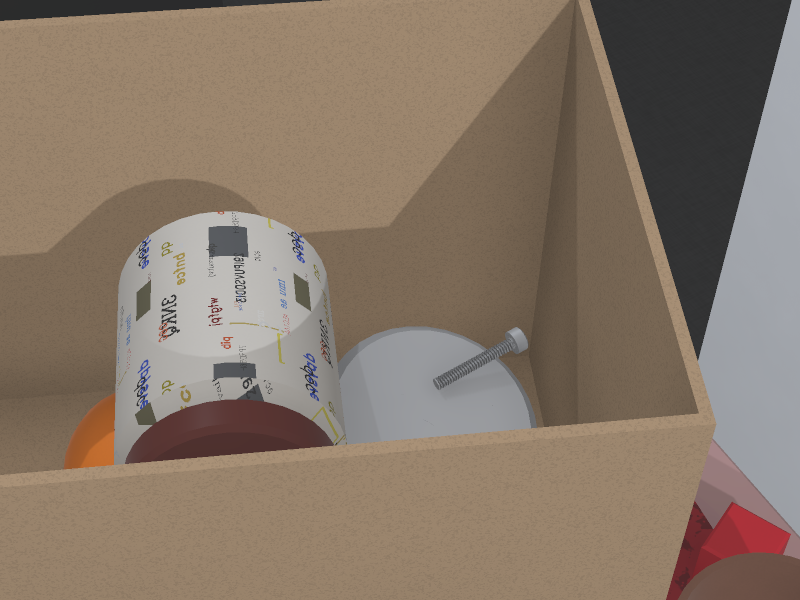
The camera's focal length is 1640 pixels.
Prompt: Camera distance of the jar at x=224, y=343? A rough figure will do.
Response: approx. 55 cm

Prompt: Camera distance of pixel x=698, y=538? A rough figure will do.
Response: approx. 71 cm

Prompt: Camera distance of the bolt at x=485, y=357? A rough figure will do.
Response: approx. 63 cm

